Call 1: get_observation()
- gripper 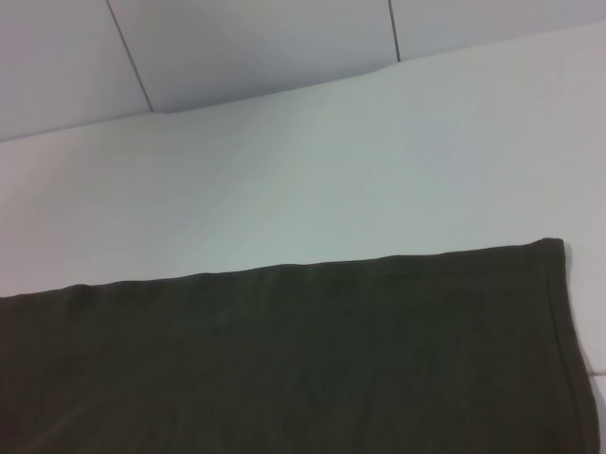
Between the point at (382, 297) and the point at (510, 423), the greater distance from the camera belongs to the point at (382, 297).
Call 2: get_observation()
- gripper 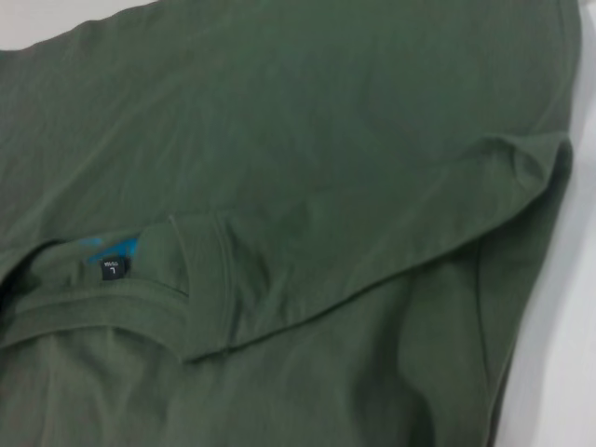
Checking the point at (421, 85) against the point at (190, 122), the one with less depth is the point at (421, 85).
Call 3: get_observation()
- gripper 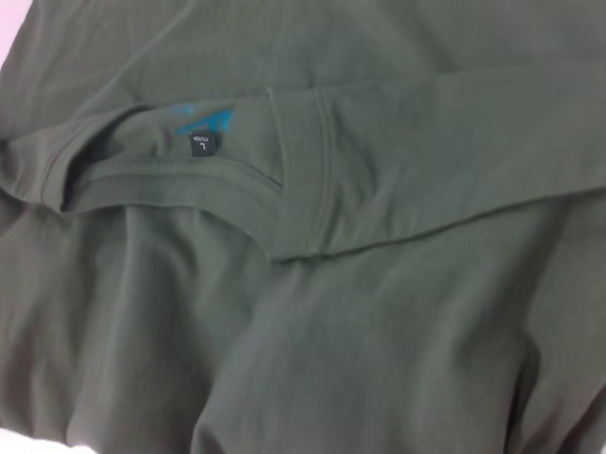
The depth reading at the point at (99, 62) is 40.4 cm.
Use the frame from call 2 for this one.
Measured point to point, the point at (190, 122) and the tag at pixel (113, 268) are 11.6 cm apart.
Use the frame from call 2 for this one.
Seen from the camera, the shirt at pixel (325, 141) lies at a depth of 33.8 cm.
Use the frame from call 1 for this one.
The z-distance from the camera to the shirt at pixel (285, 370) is 36.8 cm.
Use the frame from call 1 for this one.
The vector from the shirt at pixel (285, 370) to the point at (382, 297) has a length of 8.6 cm.
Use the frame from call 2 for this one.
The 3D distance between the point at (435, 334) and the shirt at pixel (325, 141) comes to 13.9 cm.
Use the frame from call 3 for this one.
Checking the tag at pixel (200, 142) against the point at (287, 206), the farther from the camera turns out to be the tag at pixel (200, 142).
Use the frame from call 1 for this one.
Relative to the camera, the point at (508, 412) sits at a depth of 30.1 cm.
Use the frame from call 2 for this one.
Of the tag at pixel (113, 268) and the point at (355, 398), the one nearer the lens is the point at (355, 398).
